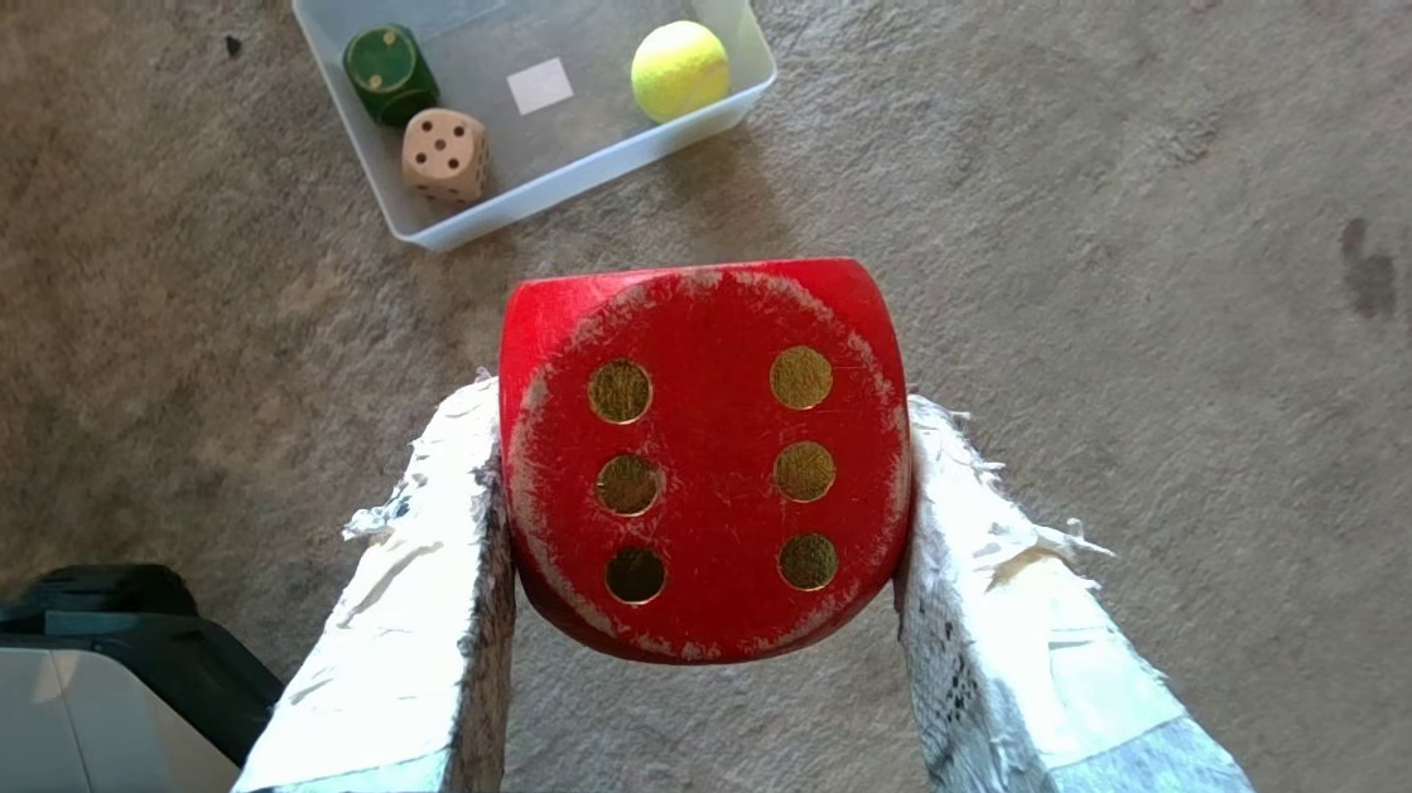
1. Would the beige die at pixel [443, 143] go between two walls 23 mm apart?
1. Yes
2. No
2. No
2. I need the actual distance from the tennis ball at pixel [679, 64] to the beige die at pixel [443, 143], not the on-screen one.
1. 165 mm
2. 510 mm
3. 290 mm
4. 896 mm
1. 165 mm
